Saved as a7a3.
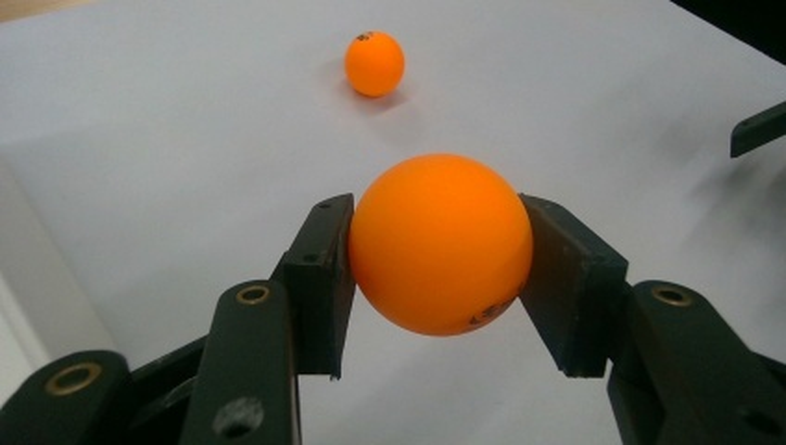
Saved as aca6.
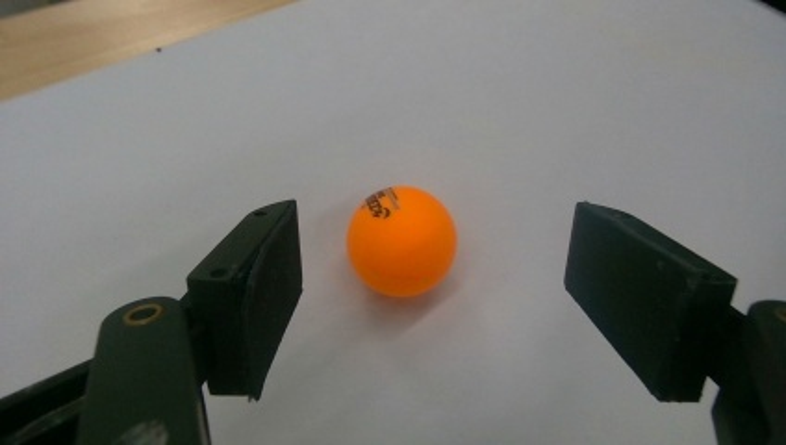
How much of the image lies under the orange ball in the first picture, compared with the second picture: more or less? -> more
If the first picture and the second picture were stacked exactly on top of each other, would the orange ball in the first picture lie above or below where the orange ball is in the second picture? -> above
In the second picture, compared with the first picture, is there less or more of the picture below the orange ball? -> less
